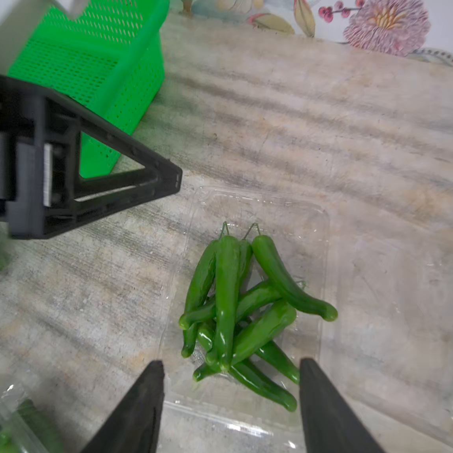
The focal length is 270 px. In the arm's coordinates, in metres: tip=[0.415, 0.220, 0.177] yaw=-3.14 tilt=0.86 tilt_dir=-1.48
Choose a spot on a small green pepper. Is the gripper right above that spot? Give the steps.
Small green pepper: at (301, 300)
Spot straight below the gripper: (247, 360)
Gap right in the picture: about 0.044 m
Gap up in the picture: about 0.042 m
Picture right, in the arm's axes = (cos(yaw), sin(yaw)) = (cos(-3.14), sin(-3.14)) = (-1.000, -0.002)
Picture up, in the arm's axes = (-sin(yaw), cos(yaw)) = (0.002, -1.000)
Move = gap right * picture right + gap up * picture up = 0.044 * (-1.000, -0.002) + 0.042 * (0.002, -1.000) = (-0.044, -0.042) m
New position = tip + move = (0.415, 0.220) + (-0.044, -0.042) = (0.371, 0.178) m
Distance to move = sqrt((-0.044)^2 + (-0.042)^2) = 0.061 m
Lined up (within 0.02 m)? 0.061 >= 0.02, so no
